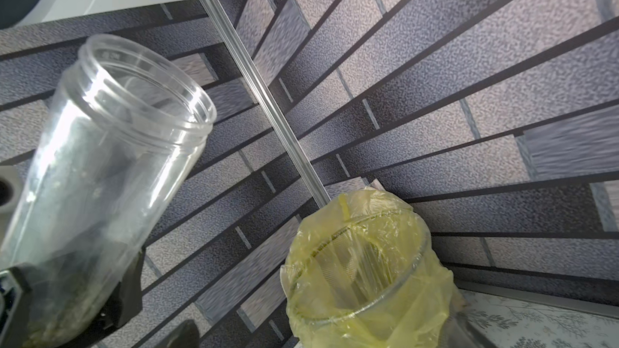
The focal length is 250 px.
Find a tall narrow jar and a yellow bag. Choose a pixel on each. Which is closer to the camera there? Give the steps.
Tall narrow jar: at (132, 115), depth ≈ 9.2 cm
Yellow bag: at (370, 287), depth ≈ 49.1 cm
Comparison: 9.2 < 49.1
Closer: tall narrow jar
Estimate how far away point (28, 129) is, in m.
0.501
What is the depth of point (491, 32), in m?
0.359
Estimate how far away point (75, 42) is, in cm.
55.3
